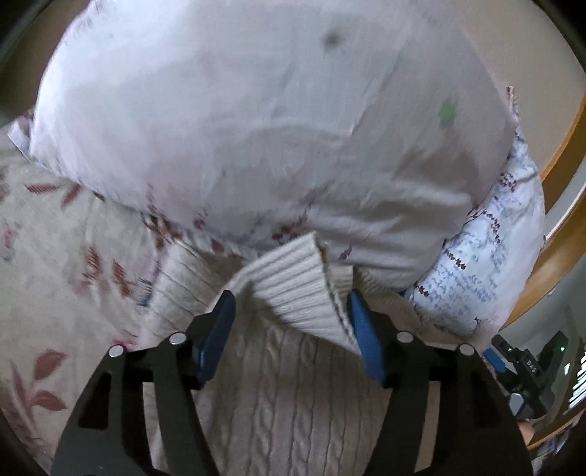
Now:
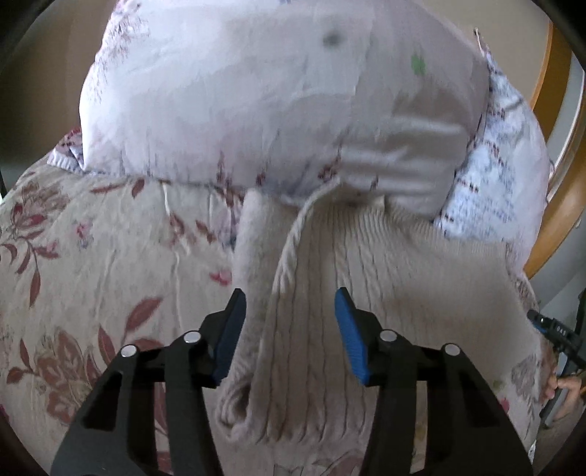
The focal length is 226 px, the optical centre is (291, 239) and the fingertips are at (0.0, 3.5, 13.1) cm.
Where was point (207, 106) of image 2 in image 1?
[139, 117]
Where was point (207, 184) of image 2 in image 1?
[141, 211]
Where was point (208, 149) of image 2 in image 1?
[134, 176]
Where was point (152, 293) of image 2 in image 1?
[55, 345]
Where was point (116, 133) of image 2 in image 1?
[53, 127]
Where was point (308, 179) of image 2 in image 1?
[259, 238]
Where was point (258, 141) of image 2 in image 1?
[196, 179]
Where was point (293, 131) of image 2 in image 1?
[246, 174]
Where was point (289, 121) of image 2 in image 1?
[242, 160]
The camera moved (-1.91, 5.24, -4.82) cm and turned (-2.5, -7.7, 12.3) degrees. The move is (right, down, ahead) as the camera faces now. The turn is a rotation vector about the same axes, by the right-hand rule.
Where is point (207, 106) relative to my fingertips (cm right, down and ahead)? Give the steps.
Same point in image 1: (139, 117)
Lens distortion: too large to triangulate
Depth ≈ 15.0 cm
Right of the camera ≈ -6.8 cm
Down from the camera ≈ -10.8 cm
Offset = (right, down, depth) - fingertips = (-6.8, -10.8, 15.0) - (0.0, 3.5, 13.1) = (-6.8, -14.3, 1.9) cm
If I closed now, would that point be between the fingertips? no
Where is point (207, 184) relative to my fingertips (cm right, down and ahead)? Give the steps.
Same point in image 1: (141, 211)
Lens distortion: too large to triangulate
Depth ≈ 21.7 cm
Right of the camera ≈ -8.7 cm
Down from the camera ≈ -5.7 cm
Offset = (right, down, depth) - fingertips = (-8.7, -5.7, 21.7) - (0.0, 3.5, 13.1) = (-8.7, -9.2, 8.6) cm
If I closed now, would that point be between the fingertips? no
